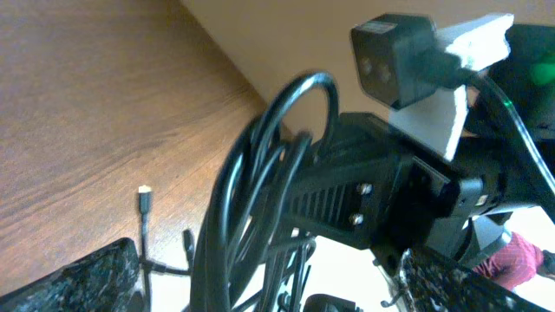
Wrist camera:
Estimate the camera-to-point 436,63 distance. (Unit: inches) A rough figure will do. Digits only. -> 5
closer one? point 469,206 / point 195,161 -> point 469,206
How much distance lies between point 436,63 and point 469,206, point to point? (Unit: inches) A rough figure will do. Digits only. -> 3
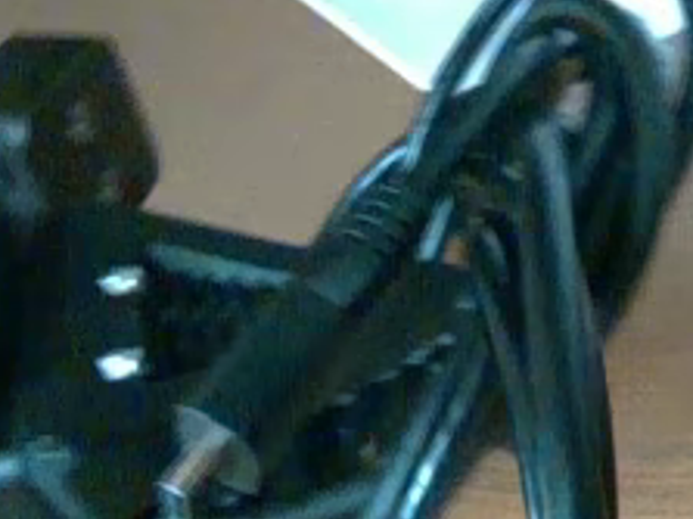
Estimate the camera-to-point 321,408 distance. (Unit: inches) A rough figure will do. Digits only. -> 7
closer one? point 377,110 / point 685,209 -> point 685,209
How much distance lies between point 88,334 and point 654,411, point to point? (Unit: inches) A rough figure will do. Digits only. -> 16
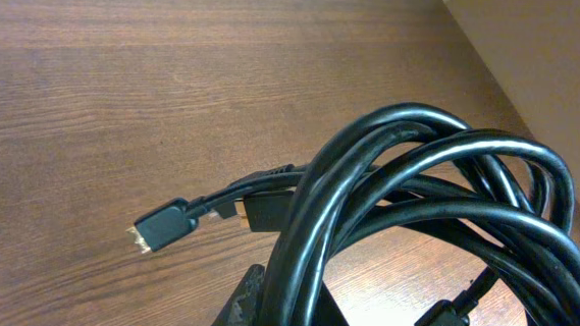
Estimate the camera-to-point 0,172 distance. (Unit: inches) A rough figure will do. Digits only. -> 11
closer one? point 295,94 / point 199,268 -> point 199,268
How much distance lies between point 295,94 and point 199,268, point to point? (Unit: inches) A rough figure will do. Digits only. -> 11
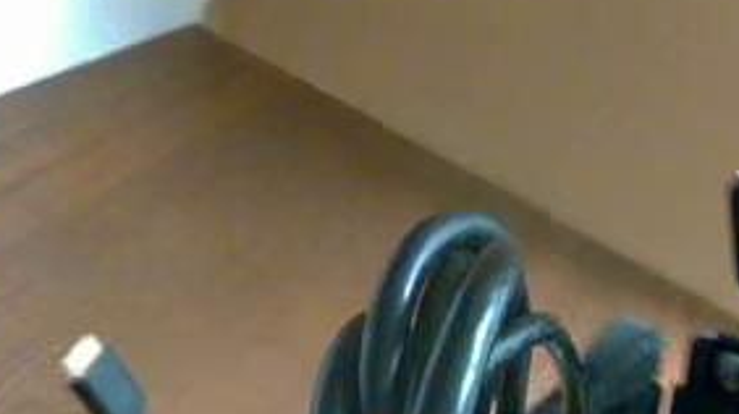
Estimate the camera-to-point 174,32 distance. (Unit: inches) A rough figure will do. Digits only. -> 39
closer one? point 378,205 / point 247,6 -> point 378,205
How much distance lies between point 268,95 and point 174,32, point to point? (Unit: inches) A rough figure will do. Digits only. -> 6
